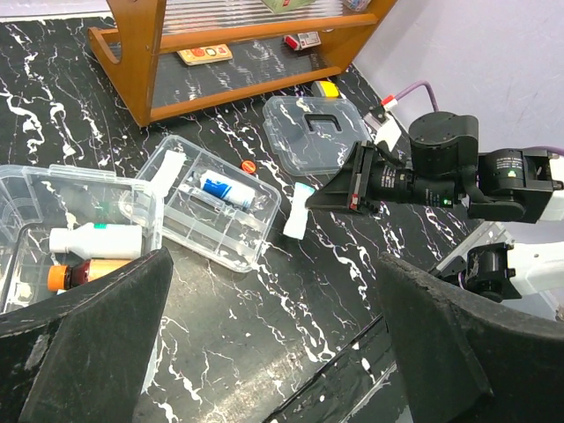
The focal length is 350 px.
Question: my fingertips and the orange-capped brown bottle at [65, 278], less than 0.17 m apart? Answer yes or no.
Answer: No.

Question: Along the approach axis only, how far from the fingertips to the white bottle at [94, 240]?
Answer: 0.152 m.

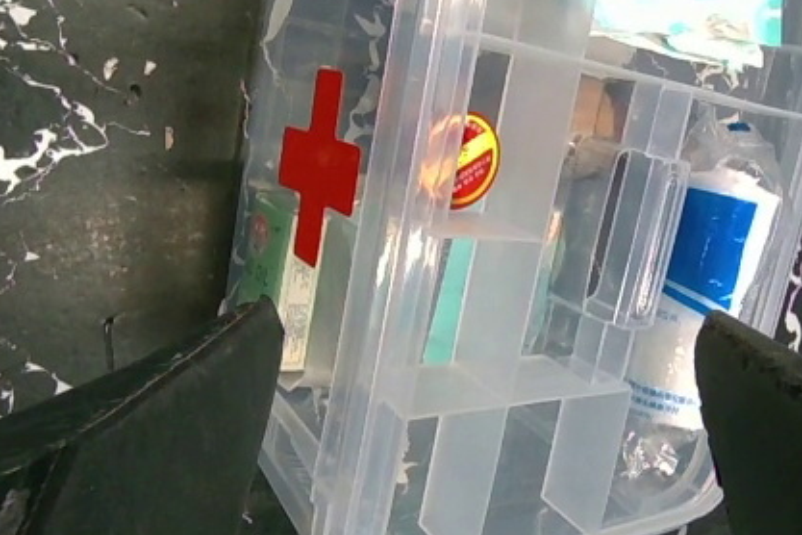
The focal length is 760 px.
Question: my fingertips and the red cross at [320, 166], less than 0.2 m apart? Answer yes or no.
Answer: Yes.

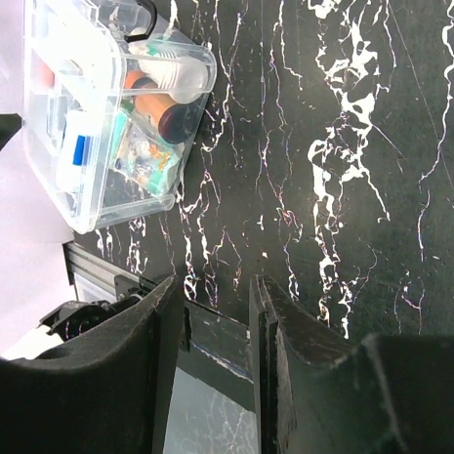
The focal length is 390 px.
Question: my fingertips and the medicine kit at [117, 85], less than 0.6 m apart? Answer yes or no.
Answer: Yes.

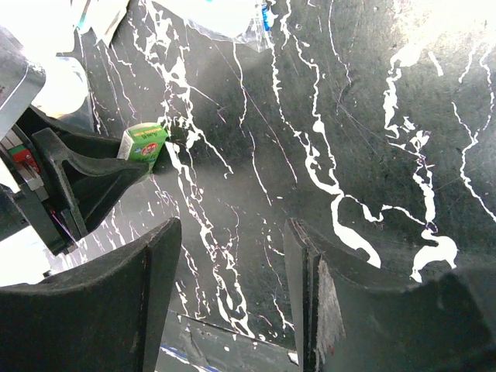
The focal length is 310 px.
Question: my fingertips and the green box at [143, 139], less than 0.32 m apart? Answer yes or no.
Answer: Yes.

